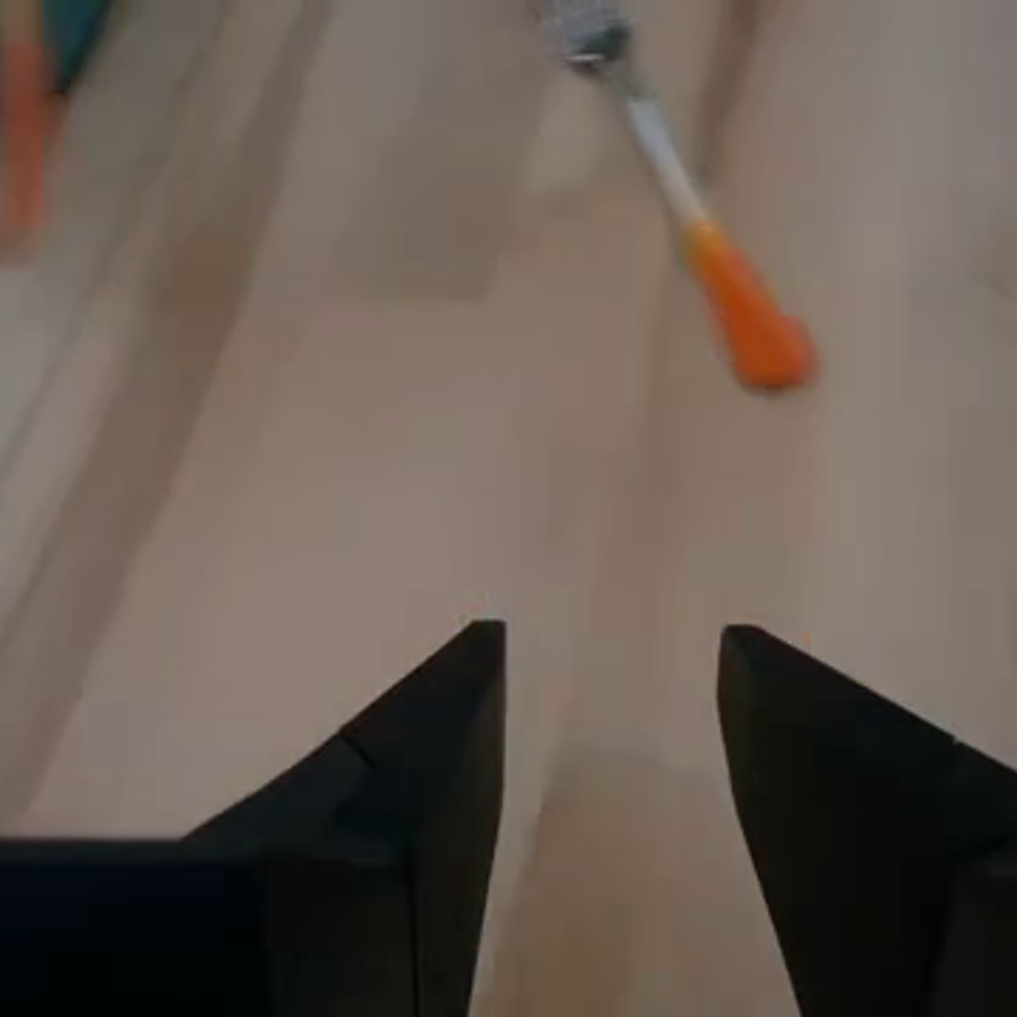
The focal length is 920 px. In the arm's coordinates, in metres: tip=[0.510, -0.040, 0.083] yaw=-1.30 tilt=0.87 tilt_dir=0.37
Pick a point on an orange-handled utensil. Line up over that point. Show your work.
Orange-handled utensil: pixel (769, 337)
Spot straight below the gripper: (648, 815)
Offset right in the picture ≈ 0.036 m
Offset up in the picture ≈ 0.107 m
Picture right, in the arm's axes = (cos(yaw), sin(yaw)) = (cos(-1.30), sin(-1.30)) = (0.267, -0.964)
Picture up, in the arm's axes = (-sin(yaw), cos(yaw)) = (0.964, 0.267)
Move = offset right × picture right + offset up × picture up = 0.036 × (0.267, -0.964) + 0.107 × (0.964, 0.267) = (0.113, -0.006) m
New position = tip + move = (0.510, -0.040) + (0.113, -0.006) = (0.623, -0.046) m
Distance to move = √(0.113² + (-0.006)²) = 0.113 m
Lined up to begin with (within 0.02 m)? 0.113 ≥ 0.02, so no
